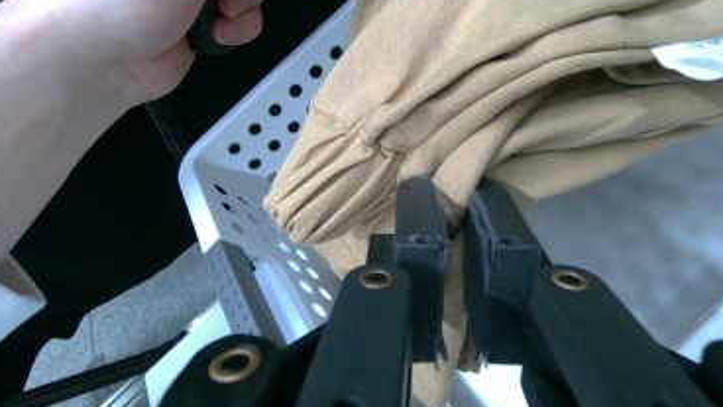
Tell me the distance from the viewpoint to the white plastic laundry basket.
It's roughly 22.6 centimeters from the lens.
